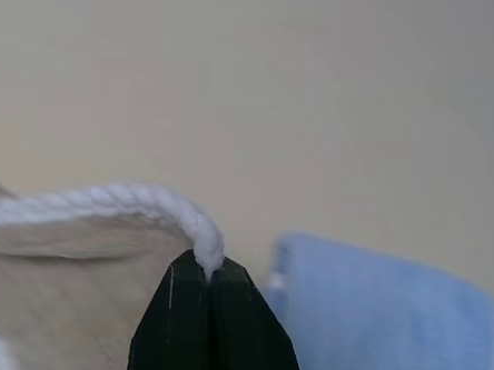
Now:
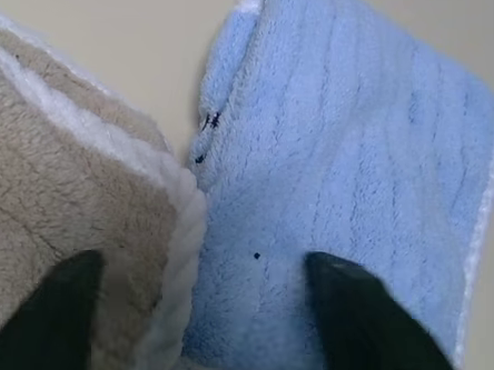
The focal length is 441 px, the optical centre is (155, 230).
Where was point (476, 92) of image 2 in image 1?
[482, 315]
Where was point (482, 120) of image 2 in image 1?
[491, 338]
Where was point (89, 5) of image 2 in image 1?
hidden
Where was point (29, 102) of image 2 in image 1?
out of view
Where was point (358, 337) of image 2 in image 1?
on the gripper
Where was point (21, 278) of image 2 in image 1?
out of view
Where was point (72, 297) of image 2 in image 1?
on the gripper
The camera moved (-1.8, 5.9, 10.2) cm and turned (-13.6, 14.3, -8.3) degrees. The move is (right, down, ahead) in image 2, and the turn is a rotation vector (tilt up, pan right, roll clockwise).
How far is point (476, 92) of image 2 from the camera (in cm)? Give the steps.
Match in image 1: (482, 315)
Lens distortion: too large to triangulate
Estimated depth ≈ 16.6 cm
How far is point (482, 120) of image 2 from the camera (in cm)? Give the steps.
Match in image 1: (491, 338)
Lens distortion: too large to triangulate
Estimated depth ≈ 16.3 cm
